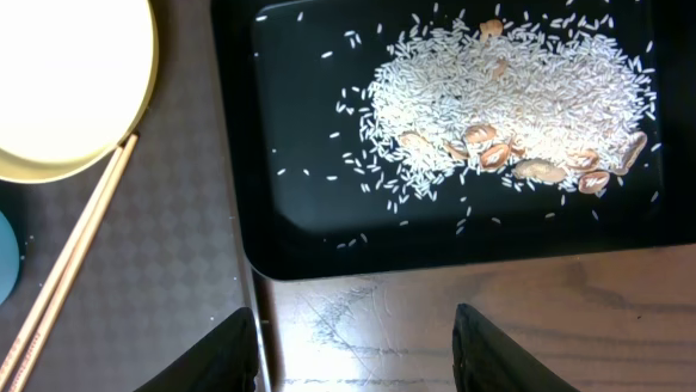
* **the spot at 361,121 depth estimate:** 255 mm
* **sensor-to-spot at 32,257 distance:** 288 mm
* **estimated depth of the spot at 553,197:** 246 mm
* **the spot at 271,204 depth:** 265 mm
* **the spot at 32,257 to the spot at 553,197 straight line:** 373 mm
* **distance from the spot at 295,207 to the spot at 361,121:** 73 mm
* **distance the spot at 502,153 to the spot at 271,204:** 155 mm
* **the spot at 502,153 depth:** 246 mm
